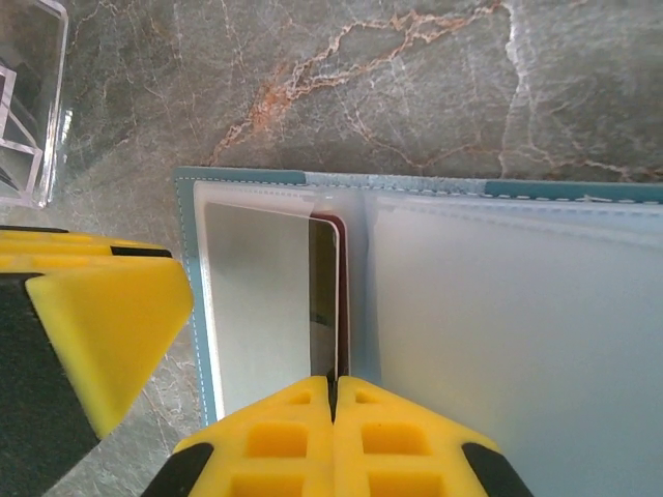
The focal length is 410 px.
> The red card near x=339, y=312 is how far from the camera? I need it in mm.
99 millimetres
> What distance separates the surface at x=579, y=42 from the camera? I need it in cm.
7.0 centimetres
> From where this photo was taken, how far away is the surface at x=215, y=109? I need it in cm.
12.0 centimetres
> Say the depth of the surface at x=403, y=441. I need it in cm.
7.1 centimetres
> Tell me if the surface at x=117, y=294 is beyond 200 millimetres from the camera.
Nope
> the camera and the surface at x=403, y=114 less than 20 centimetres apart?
Yep
